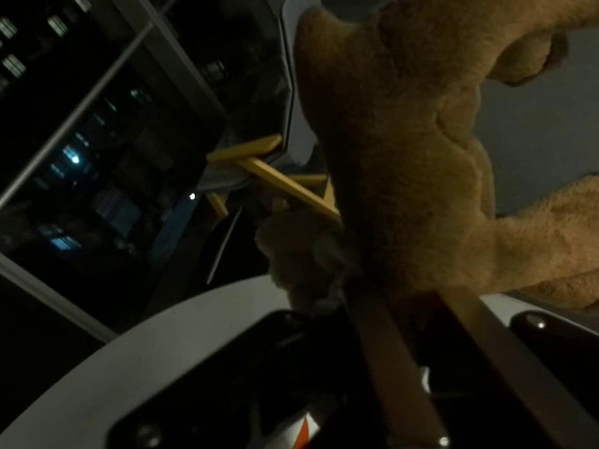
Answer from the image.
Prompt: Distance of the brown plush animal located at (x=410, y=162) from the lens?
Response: That's 11.8 centimeters.

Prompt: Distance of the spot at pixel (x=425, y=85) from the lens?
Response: That's 11.2 centimeters.

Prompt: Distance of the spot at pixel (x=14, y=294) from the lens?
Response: That's 172.6 centimeters.

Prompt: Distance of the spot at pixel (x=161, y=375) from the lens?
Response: That's 52.6 centimeters.

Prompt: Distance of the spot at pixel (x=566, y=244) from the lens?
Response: That's 12.6 centimeters.

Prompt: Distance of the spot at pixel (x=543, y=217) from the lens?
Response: That's 12.6 centimeters.

